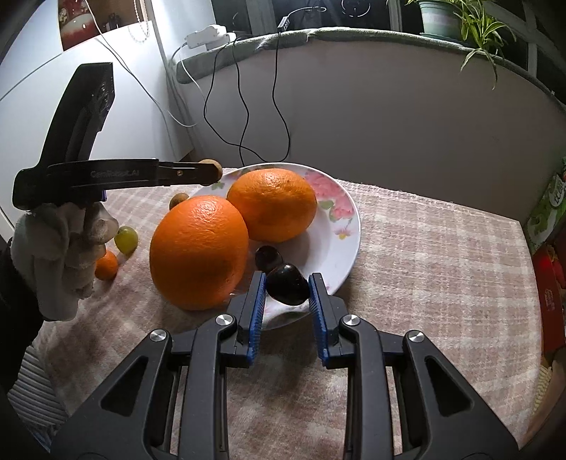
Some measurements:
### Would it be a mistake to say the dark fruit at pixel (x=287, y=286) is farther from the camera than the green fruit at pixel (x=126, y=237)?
Yes.

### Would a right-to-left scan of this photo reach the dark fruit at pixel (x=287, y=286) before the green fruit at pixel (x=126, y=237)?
Yes.

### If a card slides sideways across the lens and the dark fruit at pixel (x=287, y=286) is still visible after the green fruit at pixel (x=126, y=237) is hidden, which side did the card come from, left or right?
Left.

